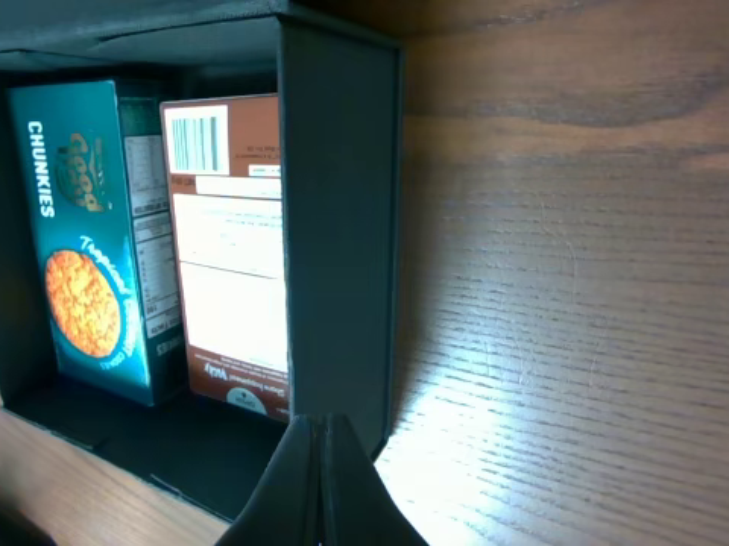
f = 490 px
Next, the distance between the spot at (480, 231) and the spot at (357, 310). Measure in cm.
5.7 cm.
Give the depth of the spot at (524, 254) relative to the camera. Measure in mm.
193 mm.
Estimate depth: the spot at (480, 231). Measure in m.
0.197 m.
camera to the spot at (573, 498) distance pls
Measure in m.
0.212 m.
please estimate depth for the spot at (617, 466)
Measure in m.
0.201 m.
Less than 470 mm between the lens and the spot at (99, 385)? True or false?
True.
